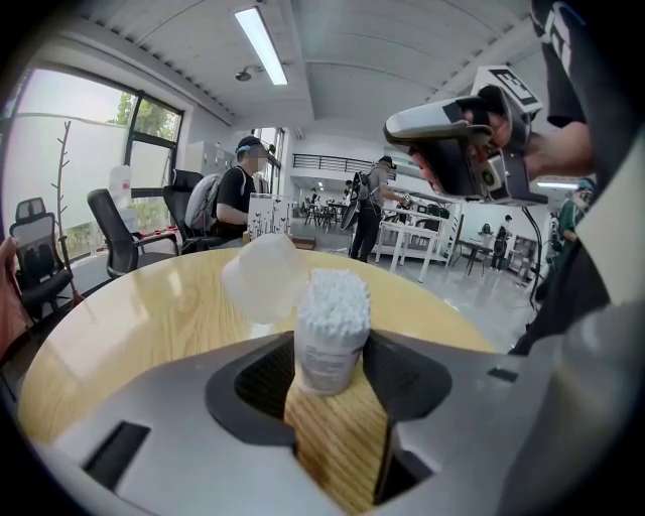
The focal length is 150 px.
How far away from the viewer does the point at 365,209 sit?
2.016m

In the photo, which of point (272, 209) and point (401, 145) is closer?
point (401, 145)

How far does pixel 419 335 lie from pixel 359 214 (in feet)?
6.900

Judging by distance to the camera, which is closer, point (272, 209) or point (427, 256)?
point (272, 209)

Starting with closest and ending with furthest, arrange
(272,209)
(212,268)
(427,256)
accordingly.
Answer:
(212,268) → (272,209) → (427,256)

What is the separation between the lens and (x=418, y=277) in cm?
222.9

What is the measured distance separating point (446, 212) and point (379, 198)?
2062 millimetres

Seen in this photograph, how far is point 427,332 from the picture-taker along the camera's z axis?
166mm

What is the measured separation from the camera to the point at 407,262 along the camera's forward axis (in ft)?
9.597

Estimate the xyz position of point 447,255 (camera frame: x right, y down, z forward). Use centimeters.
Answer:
(285.8, -5.3, 298.1)

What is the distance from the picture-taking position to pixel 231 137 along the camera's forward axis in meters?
2.639

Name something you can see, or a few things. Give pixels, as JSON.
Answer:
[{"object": "lid", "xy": [263, 278]}, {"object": "cotton swab container", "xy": [330, 328]}]

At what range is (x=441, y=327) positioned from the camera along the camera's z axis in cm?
17.4

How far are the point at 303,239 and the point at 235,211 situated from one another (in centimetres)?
230.9

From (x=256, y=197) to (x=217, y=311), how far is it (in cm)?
23.8

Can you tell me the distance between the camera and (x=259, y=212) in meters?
0.297

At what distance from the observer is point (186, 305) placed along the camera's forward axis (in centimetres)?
14.9

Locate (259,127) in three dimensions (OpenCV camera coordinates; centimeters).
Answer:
(-143.5, -286.3, 257.8)
